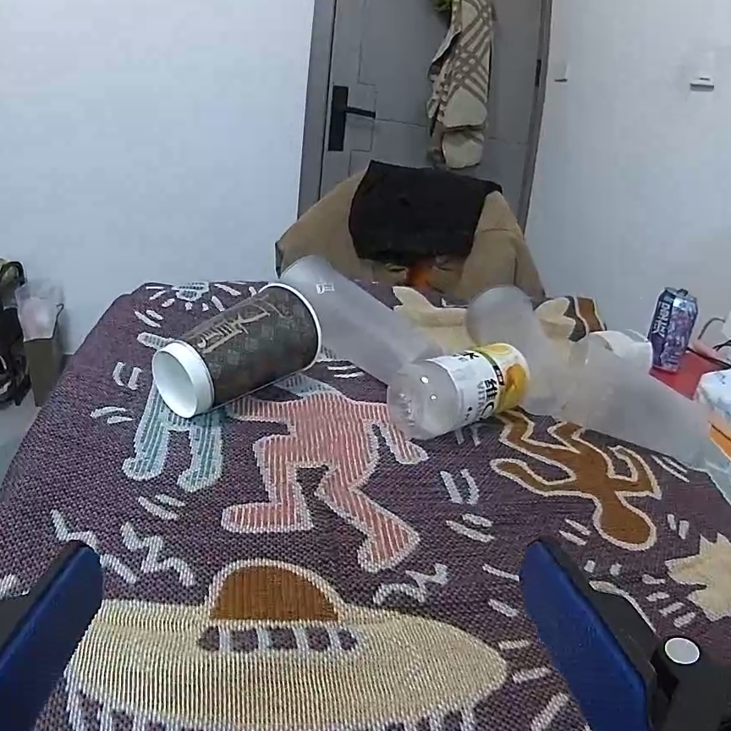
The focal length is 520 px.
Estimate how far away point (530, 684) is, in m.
0.225
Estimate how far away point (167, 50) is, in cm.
142.2
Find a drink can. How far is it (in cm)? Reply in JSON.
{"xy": [677, 307], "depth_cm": 57.7}
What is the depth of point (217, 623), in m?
0.252
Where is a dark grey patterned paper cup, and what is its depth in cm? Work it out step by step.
Location: (263, 338)
Edge pixels: (163, 398), (312, 311)
Size in pixels = √((312 − 163)² + (398 − 311)²) = 173 px
Actual size ≈ 15.1 cm
Distance from the camera = focal length × actual size ÷ size in pixels = 520 × 15.1 ÷ 173 = 45.4 cm
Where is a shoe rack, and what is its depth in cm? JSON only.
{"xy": [9, 277], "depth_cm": 159.7}
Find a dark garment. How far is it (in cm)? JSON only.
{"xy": [409, 216], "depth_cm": 107.6}
